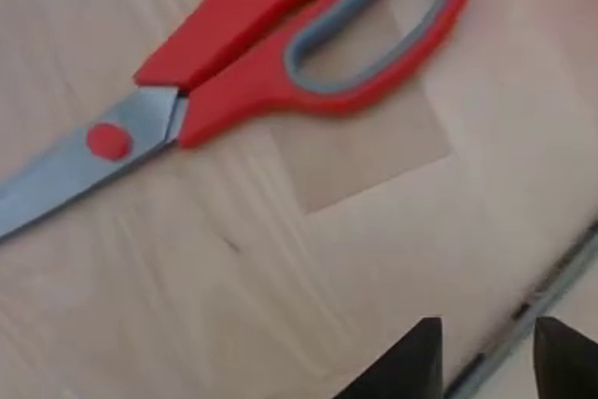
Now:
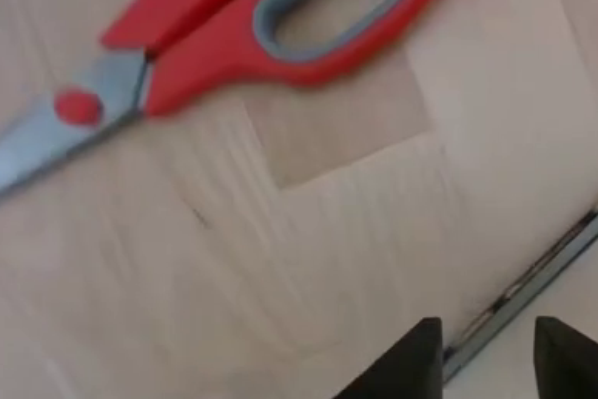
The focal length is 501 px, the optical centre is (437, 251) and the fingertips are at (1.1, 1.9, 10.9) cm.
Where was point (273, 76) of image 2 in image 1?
[301, 107]
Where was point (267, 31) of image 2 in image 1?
[294, 68]
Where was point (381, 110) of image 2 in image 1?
[400, 137]
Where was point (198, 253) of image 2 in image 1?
[226, 278]
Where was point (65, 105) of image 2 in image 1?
[96, 139]
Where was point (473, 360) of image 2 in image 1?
[495, 373]
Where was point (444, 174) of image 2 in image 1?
[461, 193]
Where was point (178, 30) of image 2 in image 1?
[210, 67]
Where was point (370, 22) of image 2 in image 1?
[393, 57]
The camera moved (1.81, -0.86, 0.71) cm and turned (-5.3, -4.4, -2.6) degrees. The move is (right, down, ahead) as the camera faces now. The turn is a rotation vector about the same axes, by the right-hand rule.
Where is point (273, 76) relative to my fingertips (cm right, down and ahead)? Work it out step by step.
Same point in image 1: (301, 107)
Lens distortion: small
Corrected for the turn = (301, 107) rotated by (5.3, 4.4, 2.6) degrees = (346, 53)
Shift in x = 346 - 273 = 73 px
Pixels from centre = 346 - 437 = -91 px
Depth = (focal length * move right - pixels from centre * move ahead) / shift = (501 * 1.81 - (-91) * 0.71) / 73 = (906.81 - (-64.61)) / 73 = 971.42 / 73 = 13.3 cm
Right of the camera = (x - centre x) * depth / focal length = (273 - 437) * 13.3 / 501 = -4.4 cm
Down from the camera = (y - centre y) * depth / focal length = (76 - 251) * 13.3 / 501 = -4.6 cm
Offset = (right, down, depth) - fingertips = (-4.4, -4.6, 13.3) - (1.1, 1.9, 10.9) = (-5.5, -6.5, 2.4) cm
Between the fingers? no
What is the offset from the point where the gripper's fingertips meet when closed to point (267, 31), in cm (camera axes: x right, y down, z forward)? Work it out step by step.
Same point in image 1: (294, 68)
Lens distortion: small
Corrected for the turn = (294, 68) rotated by (5.3, 4.4, 2.6) degrees = (340, 12)
Shift in x = 340 - 267 = 73 px
Pixels from centre = 340 - 437 = -97 px
Depth = (focal length * move right - pixels from centre * move ahead) / shift = (501 * 1.81 - (-97) * 0.71) / 73 = (906.81 - (-68.87)) / 73 = 975.68 / 73 = 13.4 cm
Right of the camera = (x - centre x) * depth / focal length = (267 - 437) * 13.4 / 501 = -4.5 cm
Down from the camera = (y - centre y) * depth / focal length = (31 - 251) * 13.4 / 501 = -5.9 cm
Offset = (right, down, depth) - fingertips = (-4.5, -5.9, 13.4) - (1.1, 1.9, 10.9) = (-5.6, -7.8, 2.5) cm
Between the fingers? no
